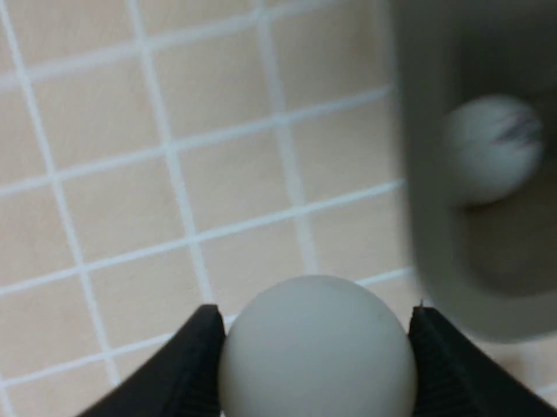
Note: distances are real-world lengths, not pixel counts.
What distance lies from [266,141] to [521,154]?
104mm

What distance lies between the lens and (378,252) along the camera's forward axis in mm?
239

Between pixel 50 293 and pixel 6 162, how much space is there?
0.193 ft

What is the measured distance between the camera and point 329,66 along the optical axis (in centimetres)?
22.4

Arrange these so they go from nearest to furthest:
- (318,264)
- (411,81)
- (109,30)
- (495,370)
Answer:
1. (495,370)
2. (411,81)
3. (109,30)
4. (318,264)

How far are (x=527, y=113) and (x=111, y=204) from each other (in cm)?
18.8

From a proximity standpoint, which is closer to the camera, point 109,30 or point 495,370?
point 495,370

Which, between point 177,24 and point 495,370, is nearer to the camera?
point 495,370

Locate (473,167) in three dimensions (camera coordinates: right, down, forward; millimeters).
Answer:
(75, -16, 198)

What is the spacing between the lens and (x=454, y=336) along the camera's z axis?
98 mm

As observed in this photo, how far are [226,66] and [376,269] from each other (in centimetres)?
11.2

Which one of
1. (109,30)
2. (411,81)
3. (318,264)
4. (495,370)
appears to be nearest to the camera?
(495,370)

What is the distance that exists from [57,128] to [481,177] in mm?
172

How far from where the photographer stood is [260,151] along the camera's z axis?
0.23m

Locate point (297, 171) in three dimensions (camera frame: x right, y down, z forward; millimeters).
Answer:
(8, -16, 231)

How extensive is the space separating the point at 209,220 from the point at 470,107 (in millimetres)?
119

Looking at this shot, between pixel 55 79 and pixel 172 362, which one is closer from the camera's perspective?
pixel 172 362

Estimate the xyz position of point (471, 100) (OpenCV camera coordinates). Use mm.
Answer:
(85, -48, 229)

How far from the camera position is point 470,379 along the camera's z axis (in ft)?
0.27

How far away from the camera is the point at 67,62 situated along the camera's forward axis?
0.718 ft

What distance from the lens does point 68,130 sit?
0.22 meters

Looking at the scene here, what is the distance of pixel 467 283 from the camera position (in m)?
0.15

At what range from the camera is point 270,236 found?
9.26 inches
